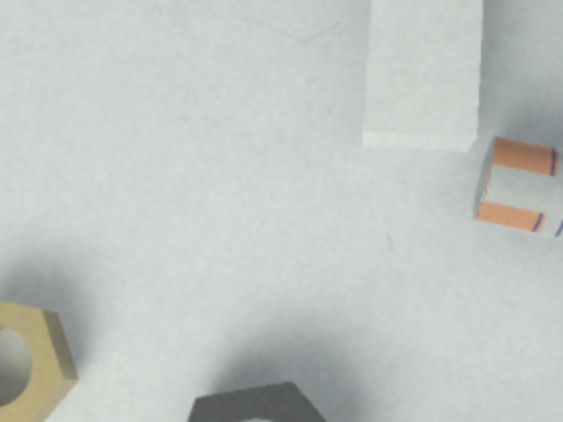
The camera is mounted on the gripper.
point (355, 333) observed depth (millimetres): 263
point (271, 261) camera distance (millimetres): 266
range to point (231, 37) (millimetres): 276
